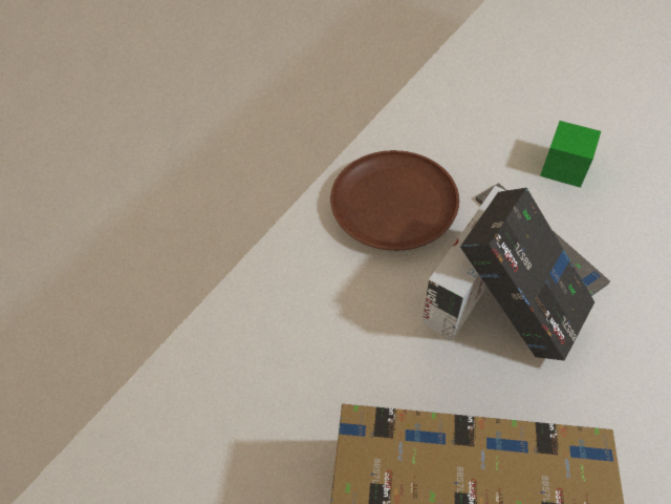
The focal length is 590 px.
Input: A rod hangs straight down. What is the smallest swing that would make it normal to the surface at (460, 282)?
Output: approx. 0°
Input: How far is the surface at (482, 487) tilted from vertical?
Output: approx. 90°
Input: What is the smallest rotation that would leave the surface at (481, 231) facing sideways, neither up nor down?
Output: approx. 48°
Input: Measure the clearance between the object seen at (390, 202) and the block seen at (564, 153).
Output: approx. 100 millimeters
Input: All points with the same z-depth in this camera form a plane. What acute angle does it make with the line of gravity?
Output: approx. 55°
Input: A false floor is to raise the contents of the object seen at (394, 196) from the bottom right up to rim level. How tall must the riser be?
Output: approx. 12 millimeters
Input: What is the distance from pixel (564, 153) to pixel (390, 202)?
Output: approx. 189 millimeters
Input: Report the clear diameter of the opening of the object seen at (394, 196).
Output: approx. 132 millimeters
